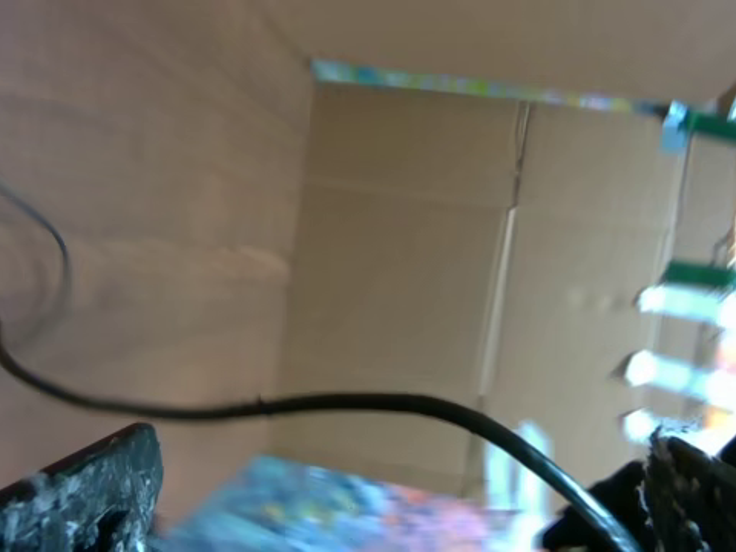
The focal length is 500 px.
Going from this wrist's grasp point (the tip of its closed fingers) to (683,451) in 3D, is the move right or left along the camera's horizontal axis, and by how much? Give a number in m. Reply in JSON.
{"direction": "right", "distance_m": 0.046}

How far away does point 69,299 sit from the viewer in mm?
518

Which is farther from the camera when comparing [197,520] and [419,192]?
[197,520]

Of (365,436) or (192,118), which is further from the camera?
(365,436)

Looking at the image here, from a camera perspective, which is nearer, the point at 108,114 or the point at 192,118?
the point at 108,114

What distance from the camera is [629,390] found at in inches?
36.45

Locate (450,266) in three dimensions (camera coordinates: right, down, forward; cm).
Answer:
(16.7, -2.0, 99.6)

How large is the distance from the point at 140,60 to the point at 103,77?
6.0 centimetres

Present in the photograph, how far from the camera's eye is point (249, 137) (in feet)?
2.662

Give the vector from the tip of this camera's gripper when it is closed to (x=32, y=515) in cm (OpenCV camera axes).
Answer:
(-5.0, -0.3, -2.8)

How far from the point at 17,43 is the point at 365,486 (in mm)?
930

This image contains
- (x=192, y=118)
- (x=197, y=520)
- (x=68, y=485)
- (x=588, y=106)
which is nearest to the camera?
(x=68, y=485)

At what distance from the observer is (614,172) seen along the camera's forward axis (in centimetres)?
92.0

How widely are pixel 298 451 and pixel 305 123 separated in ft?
2.256

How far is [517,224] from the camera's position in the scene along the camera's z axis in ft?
3.161

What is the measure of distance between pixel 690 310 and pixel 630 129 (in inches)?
14.33

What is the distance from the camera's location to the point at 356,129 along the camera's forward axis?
40.56 inches

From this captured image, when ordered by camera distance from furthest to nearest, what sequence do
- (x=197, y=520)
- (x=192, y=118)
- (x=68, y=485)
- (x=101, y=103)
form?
(x=197, y=520), (x=192, y=118), (x=101, y=103), (x=68, y=485)

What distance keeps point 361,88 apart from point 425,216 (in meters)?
0.297

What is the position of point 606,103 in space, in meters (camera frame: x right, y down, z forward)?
(0.458, -0.332, 0.918)

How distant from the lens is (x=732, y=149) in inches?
34.27

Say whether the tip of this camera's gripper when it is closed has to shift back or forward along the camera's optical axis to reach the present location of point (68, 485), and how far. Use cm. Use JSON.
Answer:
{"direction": "back", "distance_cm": 2.2}

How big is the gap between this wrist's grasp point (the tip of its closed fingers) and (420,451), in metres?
0.987

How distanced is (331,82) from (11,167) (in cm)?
71.1

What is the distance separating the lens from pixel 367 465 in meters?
1.046

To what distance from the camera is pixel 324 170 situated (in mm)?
1048

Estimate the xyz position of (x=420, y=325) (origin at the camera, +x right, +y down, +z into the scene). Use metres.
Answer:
(0.110, 0.101, 1.013)
